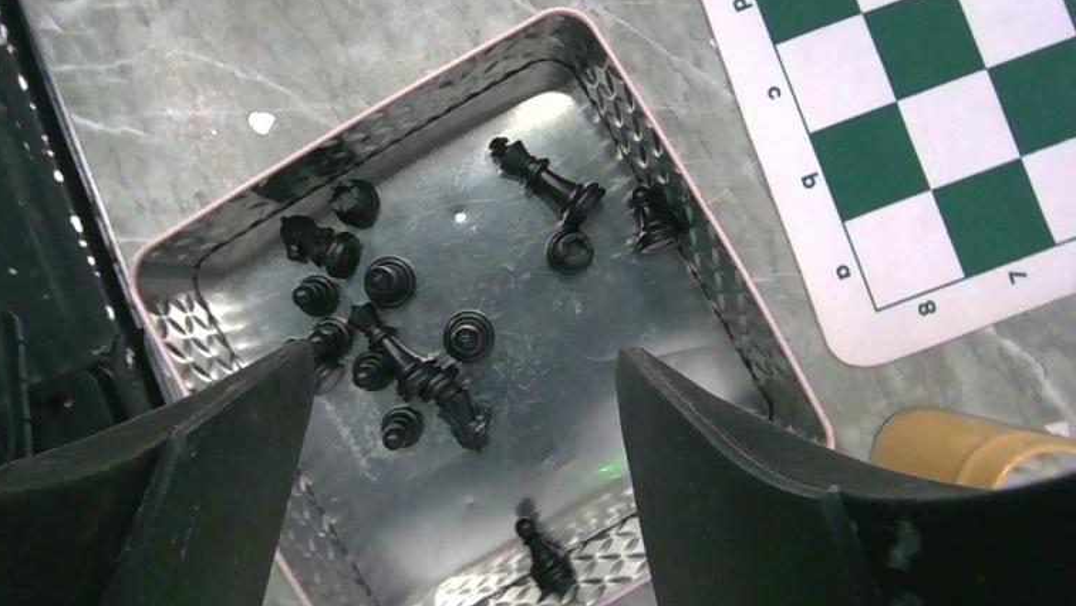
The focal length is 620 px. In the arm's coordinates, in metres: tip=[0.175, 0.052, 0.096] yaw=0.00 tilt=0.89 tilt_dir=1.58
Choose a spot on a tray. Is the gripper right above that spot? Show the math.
Tray: pixel (404, 558)
Going straight down, the gripper lands at: (475, 339)
Error right in the image ~ -0.029 m
Error up in the image ~ -0.087 m
Image right, in the arm's axes = (cos(yaw), sin(yaw)) = (cos(0.00), sin(0.00)) = (1.000, 0.000)
Image up, in the arm's axes = (-sin(yaw), cos(yaw)) = (0.000, 1.000)
Move = error right * image right + error up * image up = -0.029 * (1.000, 0.000) + (-0.087) * (0.000, 1.000) = (-0.029, -0.087) m
New position = tip + move = (0.175, 0.052) + (-0.029, -0.087) = (0.146, -0.035) m
Distance to move = sqrt((-0.029)**2 + (-0.087)**2) = 0.092 m
Lined up (within 0.02 m)? 0.092 >= 0.02, so no
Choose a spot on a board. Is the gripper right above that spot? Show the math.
Board: pixel (897, 50)
Going straight down, the gripper lands at: (475, 339)
Error right in the image ~ 0.166 m
Error up in the image ~ 0.111 m
Image right, in the arm's axes = (cos(yaw), sin(yaw)) = (cos(0.00), sin(0.00)) = (1.000, 0.000)
Image up, in the arm's axes = (-sin(yaw), cos(yaw)) = (0.000, 1.000)
Move = error right * image right + error up * image up = 0.166 * (1.000, 0.000) + 0.111 * (0.000, 1.000) = (0.166, 0.111) m
New position = tip + move = (0.175, 0.052) + (0.166, 0.111) = (0.341, 0.163) m
Distance to move = sqrt(0.166**2 + 0.111**2) = 0.200 m
Lined up (within 0.02 m)? 0.200 >= 0.02, so no
